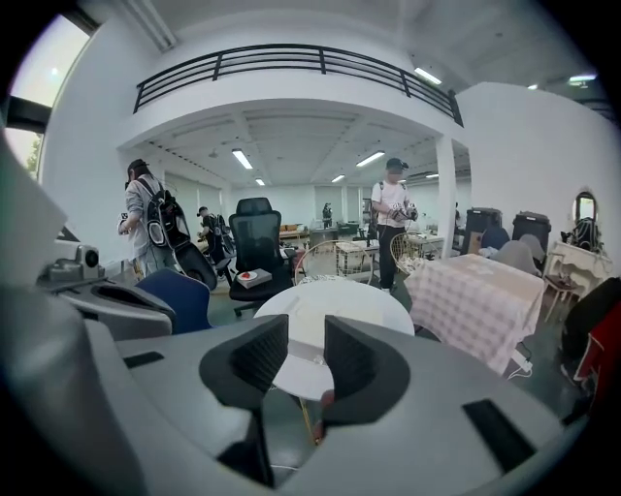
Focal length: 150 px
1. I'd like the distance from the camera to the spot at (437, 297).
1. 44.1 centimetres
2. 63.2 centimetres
2
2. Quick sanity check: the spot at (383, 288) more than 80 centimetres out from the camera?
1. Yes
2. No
1
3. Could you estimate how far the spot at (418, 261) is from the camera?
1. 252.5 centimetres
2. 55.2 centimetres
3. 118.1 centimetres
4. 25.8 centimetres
3
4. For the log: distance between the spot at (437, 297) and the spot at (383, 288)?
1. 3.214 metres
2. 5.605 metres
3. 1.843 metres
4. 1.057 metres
4
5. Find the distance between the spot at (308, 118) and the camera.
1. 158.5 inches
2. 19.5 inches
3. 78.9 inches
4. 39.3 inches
3
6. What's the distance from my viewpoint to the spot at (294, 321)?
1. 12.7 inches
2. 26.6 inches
1
